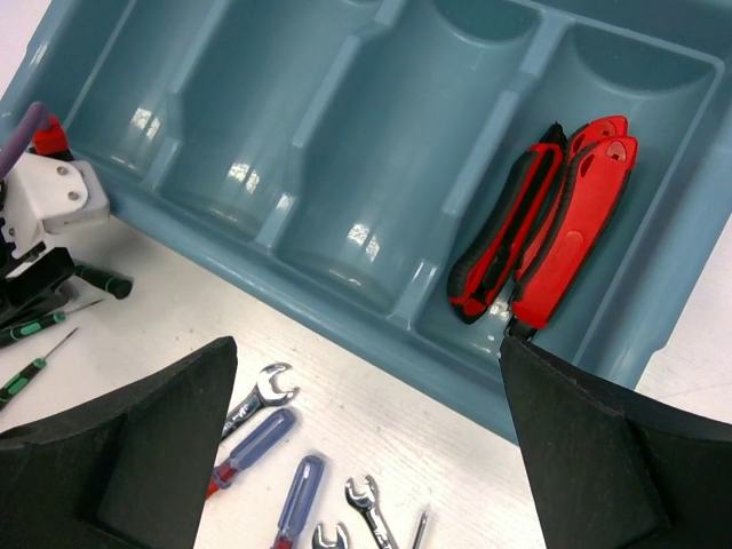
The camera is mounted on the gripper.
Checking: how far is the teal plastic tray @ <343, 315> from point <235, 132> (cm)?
Close to 21.8 centimeters.
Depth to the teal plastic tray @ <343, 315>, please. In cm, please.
The camera is 28.3 centimeters from the teal plastic tray @ <343, 315>.
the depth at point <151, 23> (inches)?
It's roughly 16.7 inches from the lens.
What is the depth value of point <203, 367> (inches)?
Looks like 4.7 inches.
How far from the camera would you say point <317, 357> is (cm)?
Depth: 37.5 centimeters.
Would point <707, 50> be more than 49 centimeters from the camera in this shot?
no
